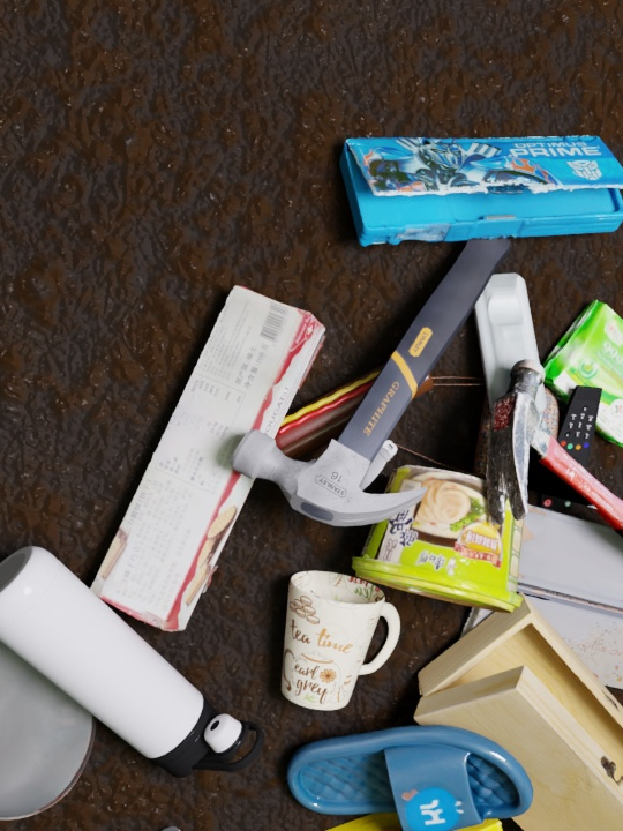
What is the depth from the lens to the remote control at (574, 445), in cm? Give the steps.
Edges: (580, 386), (561, 511)
Actual span across the line of sight ≈ 11.7 cm
Apparent span = sqrt((580 - 561)^2 + (511 - 386)^2) = 126 px
Focal length ≈ 1060 px
Distance from the camera = focal length * actual span / apparent span = 1060 * 11.7 / 126 = 98.4 cm
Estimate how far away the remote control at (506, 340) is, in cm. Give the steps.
Edges: (491, 276), (507, 390)
Actual span across the line of sight ≈ 10.1 cm
Apparent span = sqrt((507 - 491)^2 + (390 - 276)^2) = 115 px
Distance from the camera = focal length * actual span / apparent span = 1060 * 10.1 / 115 = 93.1 cm
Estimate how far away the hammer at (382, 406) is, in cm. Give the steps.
Edges: (242, 474), (510, 242)
Actual span across the line of sight ≈ 29.1 cm
Apparent span = sqrt((510 - 242)^2 + (474 - 242)^2) = 354 px
Distance from the camera = focal length * actual span / apparent span = 1060 * 29.1 / 354 = 87.1 cm
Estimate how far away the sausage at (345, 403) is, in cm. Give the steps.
Edges: (282, 451), (428, 378)
Actual span across the line of sight ≈ 13.8 cm
Apparent span = sqrt((428 - 282)^2 + (451 - 378)^2) = 163 px
Distance from the camera = focal length * actual span / apparent span = 1060 * 13.8 / 163 = 89.7 cm
